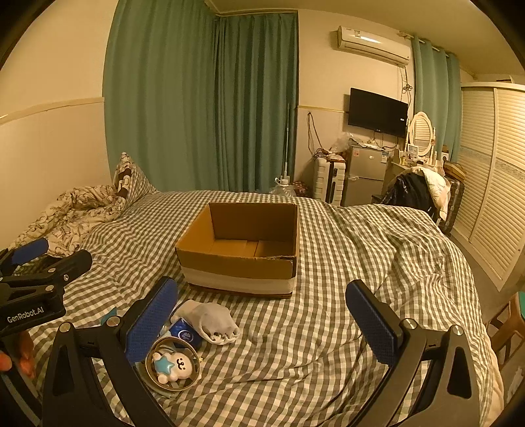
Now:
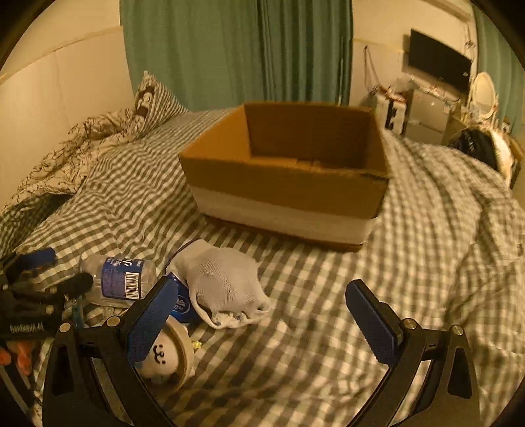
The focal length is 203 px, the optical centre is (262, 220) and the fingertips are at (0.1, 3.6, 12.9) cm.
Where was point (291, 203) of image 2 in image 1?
[244, 275]
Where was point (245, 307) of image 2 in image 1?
[227, 331]
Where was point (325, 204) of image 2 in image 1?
[263, 274]
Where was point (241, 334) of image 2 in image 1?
[225, 350]
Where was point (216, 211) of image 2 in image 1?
[198, 281]
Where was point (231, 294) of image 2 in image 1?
[219, 323]
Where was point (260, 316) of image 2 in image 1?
[235, 338]
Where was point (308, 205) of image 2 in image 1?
[254, 276]
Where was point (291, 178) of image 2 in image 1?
[242, 263]
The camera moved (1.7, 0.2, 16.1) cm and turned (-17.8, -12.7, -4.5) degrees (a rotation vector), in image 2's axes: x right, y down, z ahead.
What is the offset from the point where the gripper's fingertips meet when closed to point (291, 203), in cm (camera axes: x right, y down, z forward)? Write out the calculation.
Same point in image 1: (244, 275)
Lens distortion: small
Corrected for the turn = (244, 275) rotated by (17.8, 12.7, 4.5) degrees = (288, 211)
Disparity in y = 211 - 203 = 8 px, too small to triangulate
Depth ≈ 18.9 cm
Right of the camera = (x - centre x) × depth / focal length = (291 - 262) × 18.9 / 203 = 2.7 cm
Down from the camera = (y - centre y) × depth / focal length = (203 - 220) × 18.9 / 203 = -1.6 cm
From the fingertips = (right, down, depth) - fingertips = (2.7, -1.6, 18.9) - (0.1, 3.6, 12.9) = (2.6, -5.2, 6.0) cm
Would the fingertips close on that exact spot? no
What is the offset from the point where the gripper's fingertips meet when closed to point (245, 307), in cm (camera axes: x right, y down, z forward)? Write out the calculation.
Same point in image 1: (227, 331)
Lens distortion: too large to triangulate
Depth ≈ 15.3 cm
Right of the camera ≈ -1.4 cm
Down from the camera ≈ 7.1 cm
From the fingertips = (right, down, depth) - fingertips = (-1.4, 7.1, 15.3) - (0.1, 3.6, 12.9) = (-1.5, 3.5, 2.4) cm
Would the fingertips close on that exact spot? no
